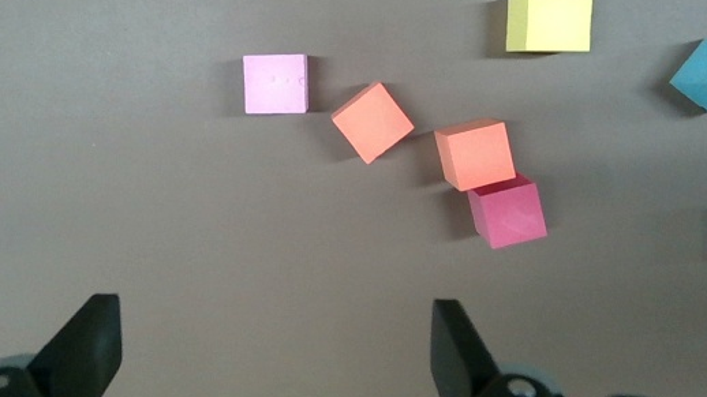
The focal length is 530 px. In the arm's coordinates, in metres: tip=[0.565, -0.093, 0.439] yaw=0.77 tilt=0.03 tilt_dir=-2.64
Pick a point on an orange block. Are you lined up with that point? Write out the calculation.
Orange block: pixel (370, 120)
Spot straight below the gripper: (312, 149)
Error right in the picture ≈ 0.062 m
Error up in the picture ≈ 0.036 m
Picture right, in the arm's axes = (cos(yaw), sin(yaw)) = (cos(0.77), sin(0.77)) = (0.718, 0.696)
Picture up, in the arm's axes = (-sin(yaw), cos(yaw)) = (-0.696, 0.718)
Move = error right * picture right + error up * picture up = 0.062 * (0.718, 0.696) + 0.036 * (-0.696, 0.718) = (0.019, 0.069) m
Goal = tip + move = (0.565, -0.093) + (0.019, 0.069) = (0.584, -0.024) m
Length of the move = sqrt(0.019^2 + 0.069^2) = 0.072 m
Lined up (within 0.02 m)? 0.072 >= 0.02, so no
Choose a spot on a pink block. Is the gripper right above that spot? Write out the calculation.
Pink block: pixel (507, 209)
Spot straight below the gripper: (312, 149)
Error right in the picture ≈ 0.204 m
Error up in the picture ≈ -0.060 m
Picture right, in the arm's axes = (cos(yaw), sin(yaw)) = (cos(0.77), sin(0.77)) = (0.718, 0.696)
Picture up, in the arm's axes = (-sin(yaw), cos(yaw)) = (-0.696, 0.718)
Move = error right * picture right + error up * picture up = 0.204 * (0.718, 0.696) + (-0.060) * (-0.696, 0.718) = (0.188, 0.099) m
Goal = tip + move = (0.565, -0.093) + (0.188, 0.099) = (0.753, 0.006) m
Length of the move = sqrt(0.188^2 + 0.099^2) = 0.212 m
Lined up (within 0.02 m)? 0.212 >= 0.02, so no
